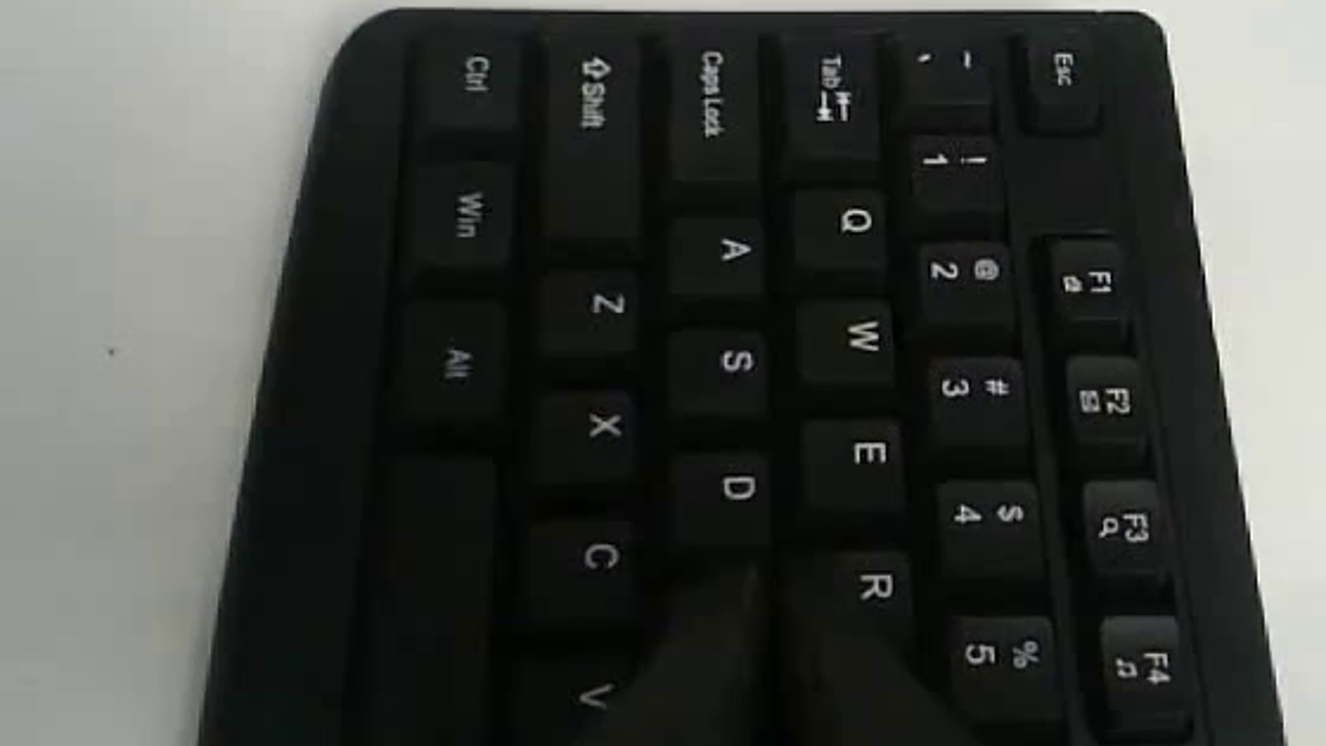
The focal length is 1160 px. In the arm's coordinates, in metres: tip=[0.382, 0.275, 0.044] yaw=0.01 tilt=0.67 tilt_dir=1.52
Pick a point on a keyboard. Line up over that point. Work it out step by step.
Keyboard: pixel (737, 249)
Spot straight below the gripper: (750, 714)
Gap right in the picture ≈ -0.002 m
Gap up in the picture ≈ 0.066 m
Picture right, in the arm's axes = (cos(yaw), sin(yaw)) = (cos(0.01), sin(0.01)) = (1.000, 0.010)
Picture up, in the arm's axes = (-sin(yaw), cos(yaw)) = (-0.010, 1.000)
Move = gap right × picture right + gap up × picture up = -0.002 × (1.000, 0.010) + 0.066 × (-0.010, 1.000) = (-0.003, 0.066) m
Goal = tip + move = (0.382, 0.275) + (-0.003, 0.066) = (0.379, 0.341) m
Distance to move = √((-0.003)² + 0.066²) = 0.066 m
Lined up before the move (within 0.02 m)? 0.066 ≥ 0.02, so no
